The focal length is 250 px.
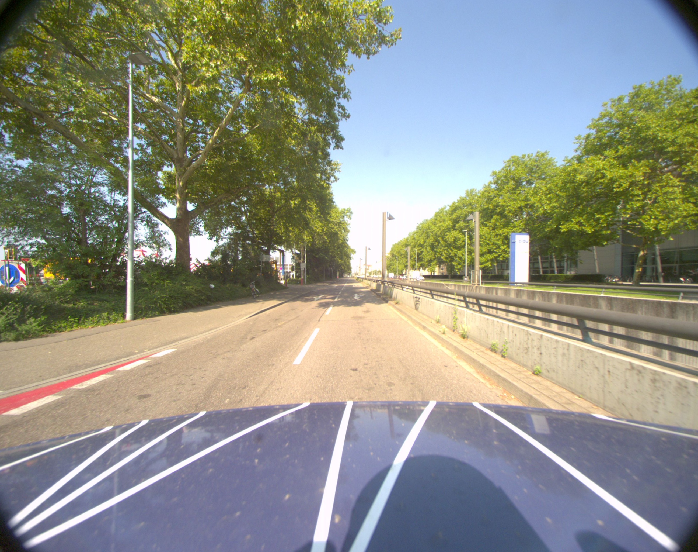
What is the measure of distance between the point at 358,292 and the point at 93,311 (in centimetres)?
1857

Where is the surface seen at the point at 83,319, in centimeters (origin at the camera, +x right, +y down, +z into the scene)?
(-790, 120, 724)

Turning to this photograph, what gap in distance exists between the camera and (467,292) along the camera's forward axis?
2190cm

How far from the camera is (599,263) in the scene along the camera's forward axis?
1695 inches

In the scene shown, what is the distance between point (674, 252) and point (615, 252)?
24.6 feet

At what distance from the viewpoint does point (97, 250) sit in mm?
8901

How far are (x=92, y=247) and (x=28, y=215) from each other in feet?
5.21

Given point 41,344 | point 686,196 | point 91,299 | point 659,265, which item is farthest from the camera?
point 659,265

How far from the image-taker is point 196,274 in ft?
49.5

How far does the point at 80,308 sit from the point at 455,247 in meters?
50.0

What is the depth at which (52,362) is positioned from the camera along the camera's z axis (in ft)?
16.2

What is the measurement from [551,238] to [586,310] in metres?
23.7

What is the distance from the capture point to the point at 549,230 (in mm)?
26785

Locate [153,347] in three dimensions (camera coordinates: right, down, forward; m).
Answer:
(-4.92, 1.70, 6.12)

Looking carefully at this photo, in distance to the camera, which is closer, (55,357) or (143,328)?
(55,357)

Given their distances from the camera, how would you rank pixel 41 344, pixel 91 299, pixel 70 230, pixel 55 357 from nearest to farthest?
pixel 55 357 → pixel 41 344 → pixel 70 230 → pixel 91 299

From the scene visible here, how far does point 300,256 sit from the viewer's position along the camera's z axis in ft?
149

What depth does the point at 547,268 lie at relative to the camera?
5663 cm

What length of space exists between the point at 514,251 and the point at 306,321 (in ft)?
90.5

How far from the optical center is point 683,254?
125ft

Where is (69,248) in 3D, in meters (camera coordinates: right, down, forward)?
(-8.81, -0.95, 7.70)

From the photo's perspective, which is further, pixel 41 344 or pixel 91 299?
pixel 91 299
